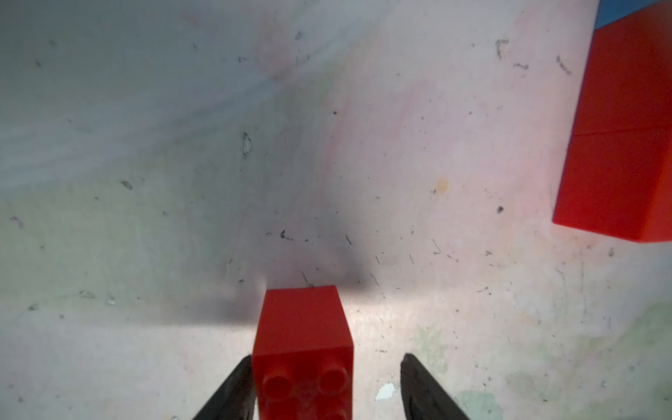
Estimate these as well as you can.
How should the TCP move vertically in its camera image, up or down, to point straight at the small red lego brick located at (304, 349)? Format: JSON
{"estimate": "up"}

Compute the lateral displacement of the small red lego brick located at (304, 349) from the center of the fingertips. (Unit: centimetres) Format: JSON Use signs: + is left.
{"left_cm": 0.8}

